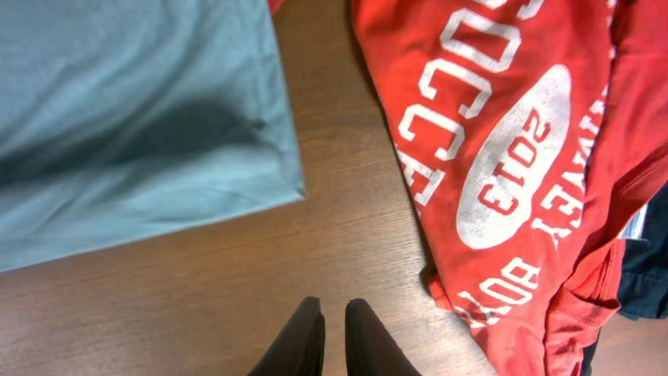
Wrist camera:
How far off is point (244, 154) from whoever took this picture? 27.3 centimeters
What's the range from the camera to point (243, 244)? 29.3 centimeters
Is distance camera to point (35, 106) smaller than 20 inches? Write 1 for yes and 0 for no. 1
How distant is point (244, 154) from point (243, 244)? 7.7 centimeters
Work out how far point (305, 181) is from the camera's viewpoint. 28.5 centimeters
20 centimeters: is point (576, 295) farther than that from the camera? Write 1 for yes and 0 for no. 1
